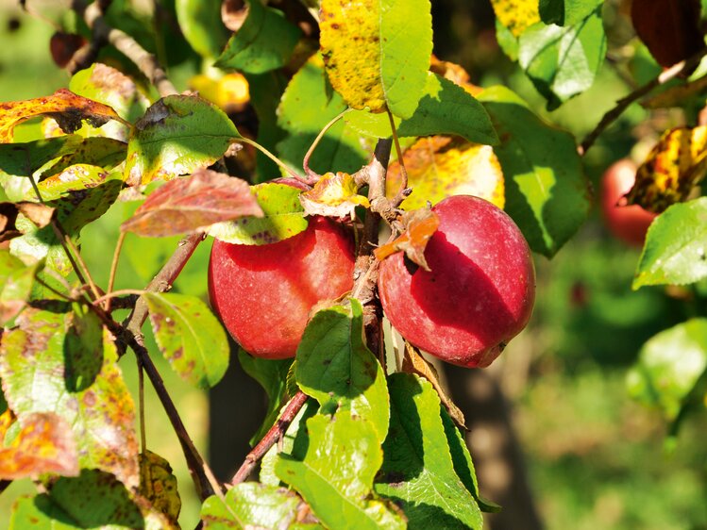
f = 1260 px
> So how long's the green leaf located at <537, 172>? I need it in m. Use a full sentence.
The longest measurement of the green leaf located at <537, 172> is around 0.096 m.
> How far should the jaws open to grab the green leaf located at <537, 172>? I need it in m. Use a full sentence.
The green leaf located at <537, 172> is approximately 0.045 m in width.
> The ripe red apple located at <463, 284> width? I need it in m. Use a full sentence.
The real width of the ripe red apple located at <463, 284> is roughly 0.071 m.
